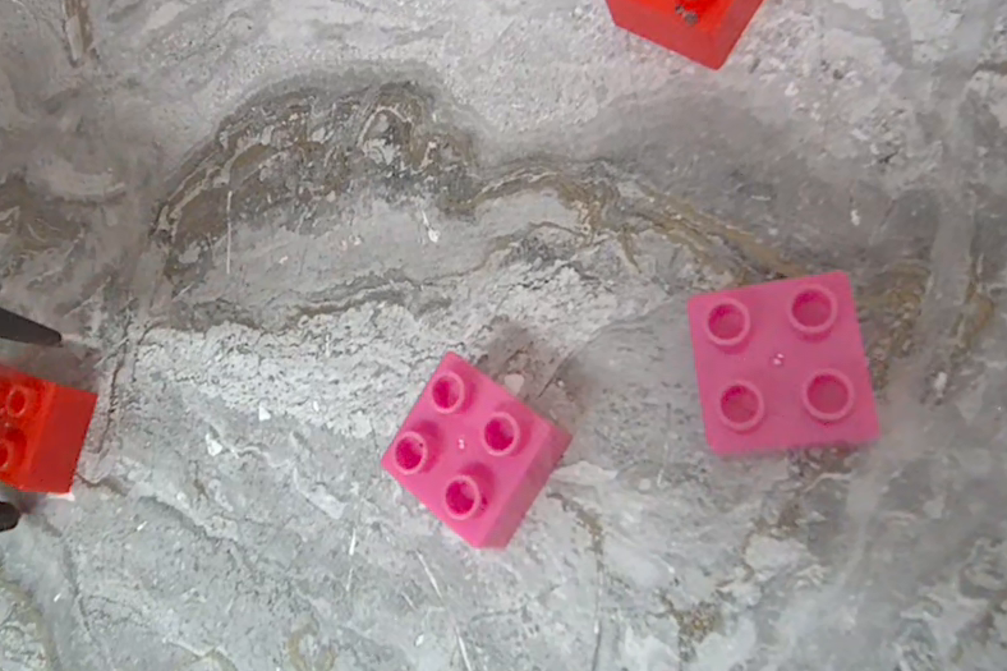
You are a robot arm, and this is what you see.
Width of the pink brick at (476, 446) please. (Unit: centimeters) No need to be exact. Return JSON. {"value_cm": 4}
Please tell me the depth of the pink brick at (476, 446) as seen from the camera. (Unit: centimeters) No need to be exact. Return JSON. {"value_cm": 20}
